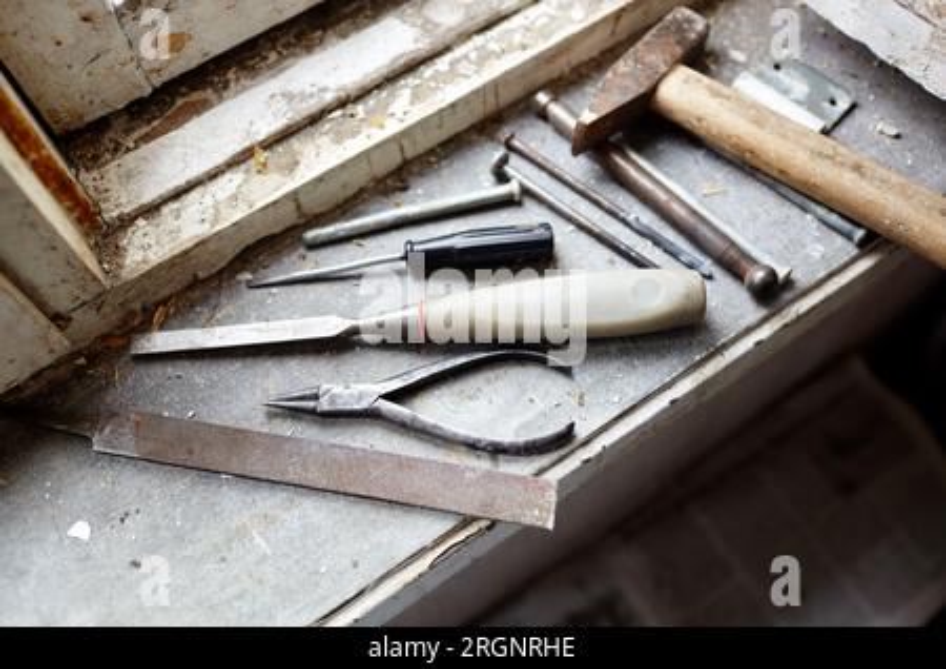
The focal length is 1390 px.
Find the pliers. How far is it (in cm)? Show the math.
Position in the image: (413, 419)
Opposite edges: (265, 402), (572, 423)
Span in pixels = √((572 - 265)² + (423 - 402)²) = 308 px
True span ≈ 13.5 cm
Distance from the camera = focal length · true span / span in pixels = 1390 · 13.5 / 308 = 60.9 cm
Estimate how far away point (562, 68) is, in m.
0.69
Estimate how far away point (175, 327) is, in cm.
64.0
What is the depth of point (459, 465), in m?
0.60
